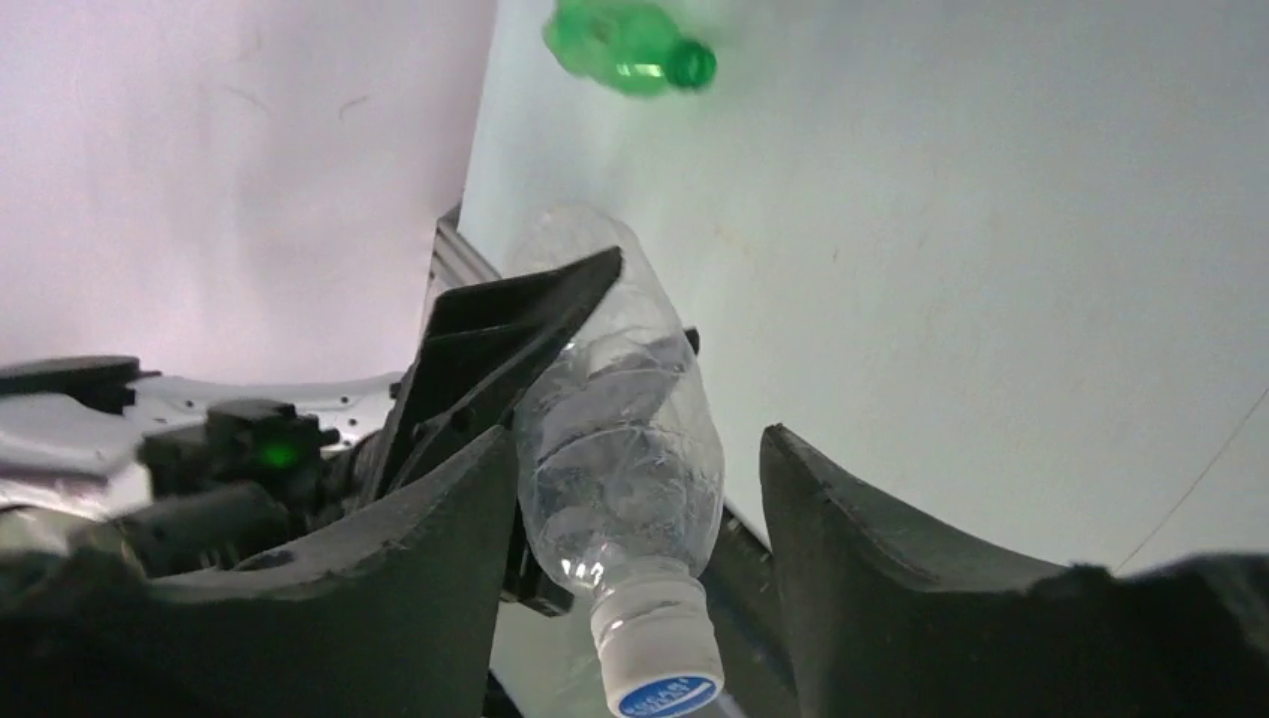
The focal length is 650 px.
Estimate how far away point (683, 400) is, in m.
0.201
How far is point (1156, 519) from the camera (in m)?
0.267
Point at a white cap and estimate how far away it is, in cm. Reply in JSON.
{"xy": [656, 658], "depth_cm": 14.7}
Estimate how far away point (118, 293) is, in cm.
63.5
